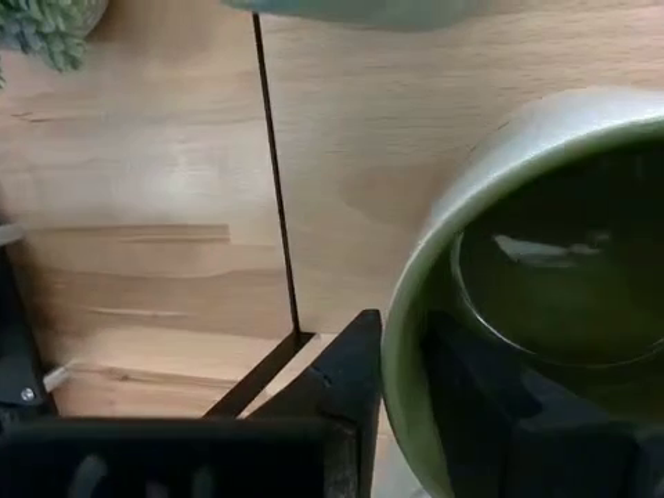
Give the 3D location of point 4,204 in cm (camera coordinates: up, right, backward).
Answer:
(2.8, -20.6, -29.9)

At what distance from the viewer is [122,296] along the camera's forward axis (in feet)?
0.955

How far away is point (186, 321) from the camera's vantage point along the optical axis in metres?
0.280

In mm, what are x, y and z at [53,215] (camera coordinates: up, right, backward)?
(21, -170, -288)

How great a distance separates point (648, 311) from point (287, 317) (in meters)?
0.174

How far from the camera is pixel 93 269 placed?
0.292 metres

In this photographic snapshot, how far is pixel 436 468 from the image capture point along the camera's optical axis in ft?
0.302

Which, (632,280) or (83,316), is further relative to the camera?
(83,316)

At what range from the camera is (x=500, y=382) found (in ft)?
0.220

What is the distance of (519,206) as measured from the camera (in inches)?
5.78

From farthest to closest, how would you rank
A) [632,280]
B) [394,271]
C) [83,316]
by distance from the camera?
[83,316] → [394,271] → [632,280]

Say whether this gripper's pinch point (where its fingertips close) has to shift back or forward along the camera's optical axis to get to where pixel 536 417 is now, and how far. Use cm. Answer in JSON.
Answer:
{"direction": "back", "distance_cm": 5.1}

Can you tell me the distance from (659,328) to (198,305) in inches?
9.05

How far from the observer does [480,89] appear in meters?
0.144

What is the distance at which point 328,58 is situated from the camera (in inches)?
6.21

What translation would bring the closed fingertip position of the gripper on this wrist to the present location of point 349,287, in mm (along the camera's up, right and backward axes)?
(4, -12, -76)

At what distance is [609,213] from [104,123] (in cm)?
24.9

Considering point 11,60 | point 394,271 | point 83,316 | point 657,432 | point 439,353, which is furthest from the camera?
point 83,316

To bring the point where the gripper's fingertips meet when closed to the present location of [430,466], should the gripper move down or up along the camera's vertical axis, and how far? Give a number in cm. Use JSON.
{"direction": "down", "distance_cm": 2.6}

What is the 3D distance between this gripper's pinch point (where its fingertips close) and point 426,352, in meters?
0.010

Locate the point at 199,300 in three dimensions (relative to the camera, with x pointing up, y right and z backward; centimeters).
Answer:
(-3.1, -7.7, -27.1)

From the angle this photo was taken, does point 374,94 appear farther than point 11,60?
No

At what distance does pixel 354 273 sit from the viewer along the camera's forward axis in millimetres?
181

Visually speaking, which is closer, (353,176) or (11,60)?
(353,176)

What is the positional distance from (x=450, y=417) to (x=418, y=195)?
3.74 inches

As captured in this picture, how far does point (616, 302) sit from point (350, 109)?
0.372ft

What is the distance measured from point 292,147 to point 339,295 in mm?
62
